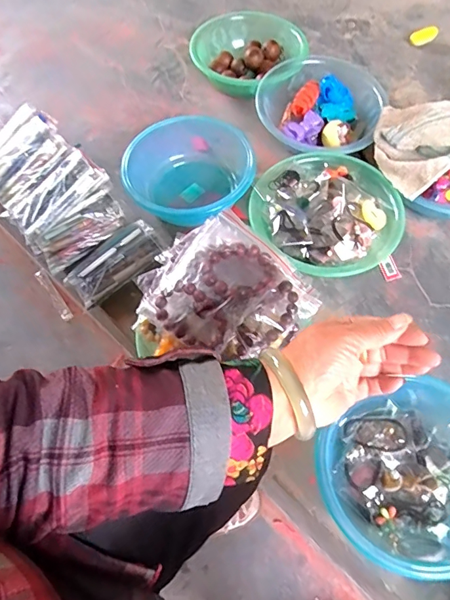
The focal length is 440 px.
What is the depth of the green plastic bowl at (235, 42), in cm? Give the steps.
Edges: (208, 80), (286, 19)
Real size ≈ 20.6 cm
Size in pixels = √((286 - 208)² + (80 - 19)²) = 99 px
Depth = focal length · real size / size in pixels = 440 · 20.6 / 99 = 91.6 cm
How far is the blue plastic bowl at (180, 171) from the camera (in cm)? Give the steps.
Edges: (120, 171), (256, 171)
Real size ≈ 24.0 cm
Size in pixels = 256 - 120 = 136 px
Depth = focal length · real size / size in pixels = 440 · 24.0 / 136 = 77.6 cm
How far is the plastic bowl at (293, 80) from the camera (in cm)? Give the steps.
Edges: (254, 102), (387, 102)
Real size ≈ 25.1 cm
Size in pixels = 387 - 254 = 133 px
Depth = focal length · real size / size in pixels = 440 · 25.1 / 133 = 83.0 cm
